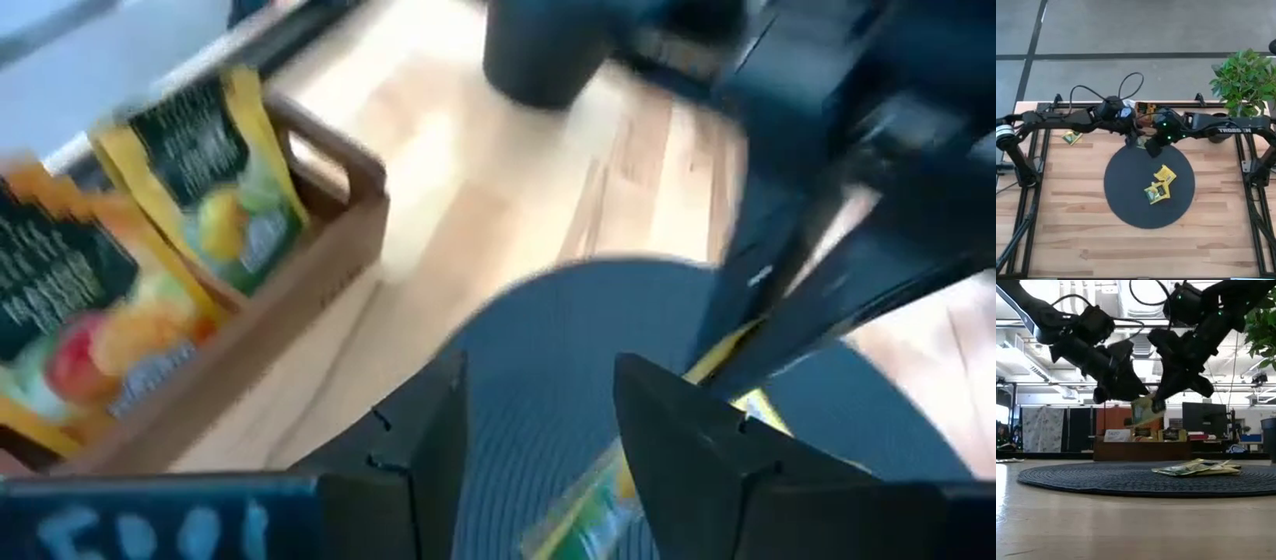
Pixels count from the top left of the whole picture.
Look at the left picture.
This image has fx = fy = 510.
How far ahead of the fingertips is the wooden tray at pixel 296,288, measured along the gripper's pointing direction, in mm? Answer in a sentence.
Along the tool axis, the wooden tray at pixel 296,288 sits beyond the tool tip by 95 millimetres.
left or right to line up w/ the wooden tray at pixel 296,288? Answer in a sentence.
Horizontally, the wooden tray at pixel 296,288 is offset from the gripper to the left.
